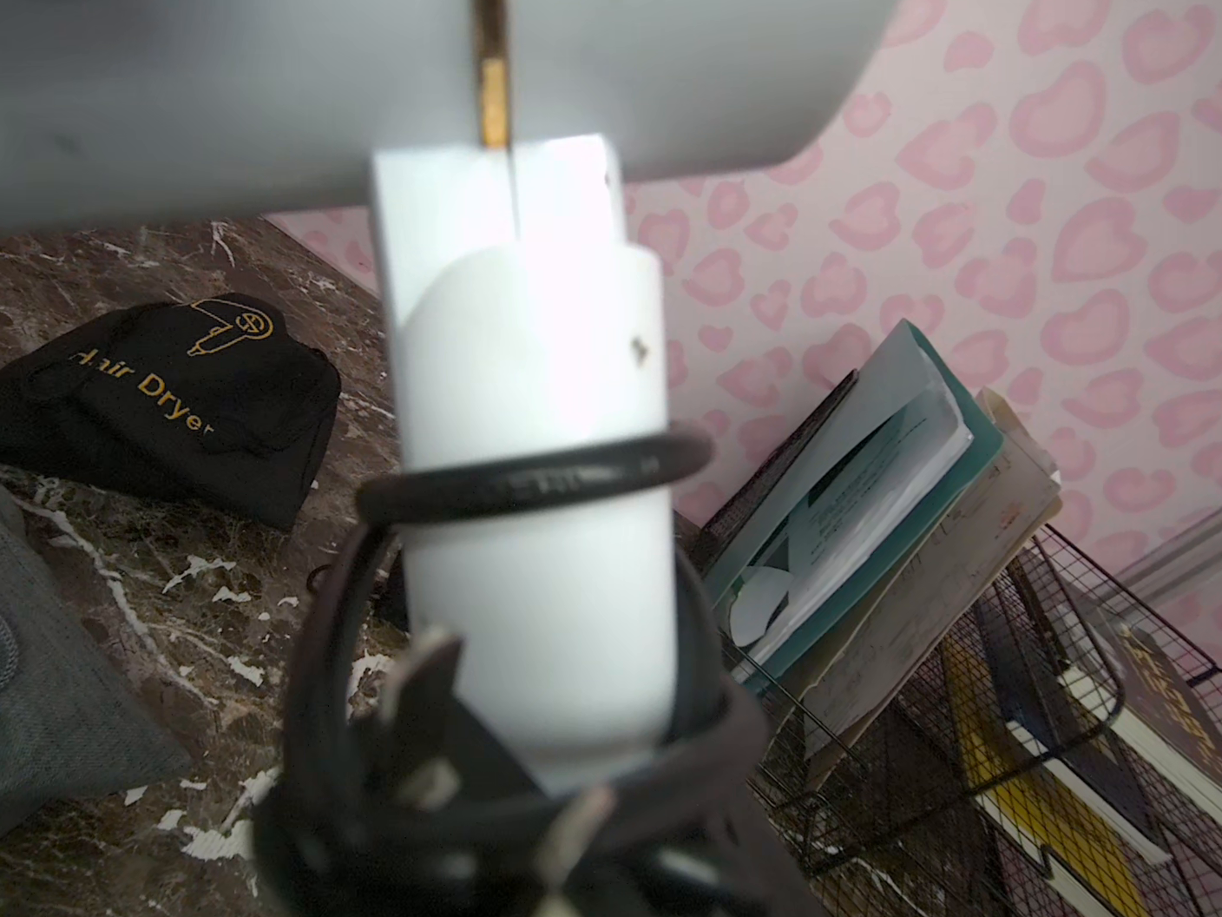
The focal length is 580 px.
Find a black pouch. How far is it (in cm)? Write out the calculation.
Pixel: (174, 400)
Edges: (115, 490), (159, 303)
Size in pixels = √((159 - 115)² + (490 - 303)²) = 192 px
Physical size ≈ 12.1 cm
Depth = focal length · physical size / size in pixels = 580 · 12.1 / 192 = 36.6 cm
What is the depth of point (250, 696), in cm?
33.8
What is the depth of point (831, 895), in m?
0.082
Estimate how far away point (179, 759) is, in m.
0.268
